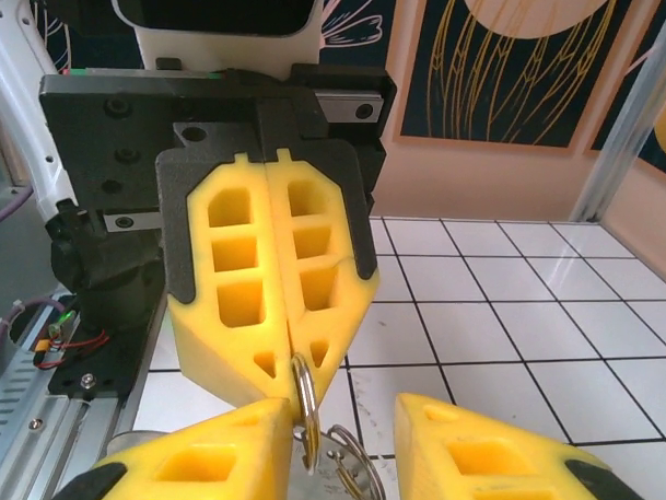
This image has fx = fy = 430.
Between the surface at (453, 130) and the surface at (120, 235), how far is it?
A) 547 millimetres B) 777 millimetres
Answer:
A
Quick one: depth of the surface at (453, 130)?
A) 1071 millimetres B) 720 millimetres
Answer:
B
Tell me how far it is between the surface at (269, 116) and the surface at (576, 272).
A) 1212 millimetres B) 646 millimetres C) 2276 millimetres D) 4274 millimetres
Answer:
B
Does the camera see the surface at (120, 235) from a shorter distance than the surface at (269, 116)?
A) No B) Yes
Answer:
A
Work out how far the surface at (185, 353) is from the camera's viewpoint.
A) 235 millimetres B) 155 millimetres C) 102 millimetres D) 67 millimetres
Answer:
C
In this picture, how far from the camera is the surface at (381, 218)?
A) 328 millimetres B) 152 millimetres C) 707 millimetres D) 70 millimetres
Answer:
C
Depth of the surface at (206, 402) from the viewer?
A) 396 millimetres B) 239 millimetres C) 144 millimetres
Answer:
A
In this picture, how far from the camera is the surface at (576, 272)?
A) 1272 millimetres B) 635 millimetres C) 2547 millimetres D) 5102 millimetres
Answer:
B
